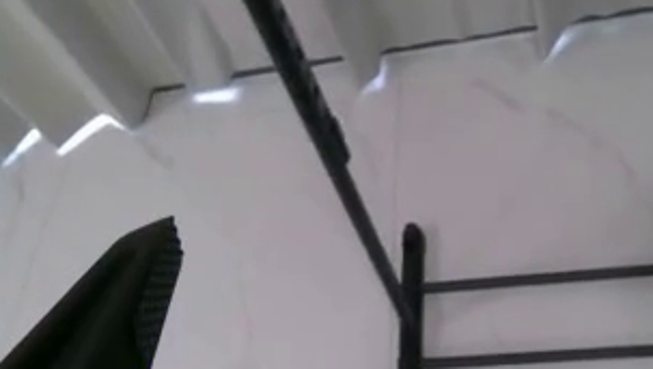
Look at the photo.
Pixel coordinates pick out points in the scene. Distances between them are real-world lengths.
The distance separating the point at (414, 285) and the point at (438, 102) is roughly 0.44 m.
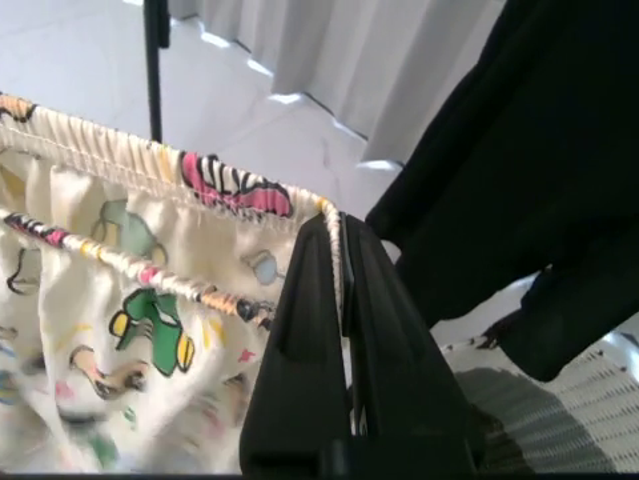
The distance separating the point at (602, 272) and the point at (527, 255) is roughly 0.10 m.
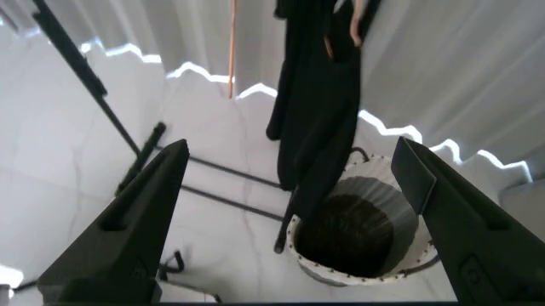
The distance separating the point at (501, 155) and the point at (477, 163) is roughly 0.14 m.
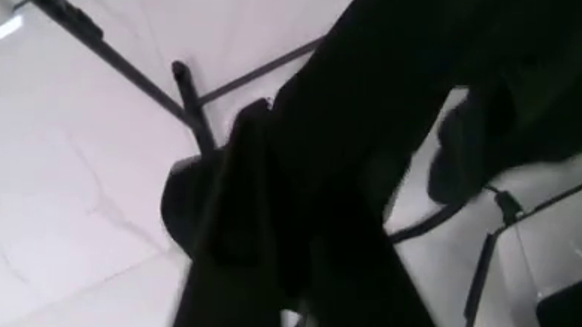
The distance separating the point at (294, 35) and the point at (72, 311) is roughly 0.83 m.
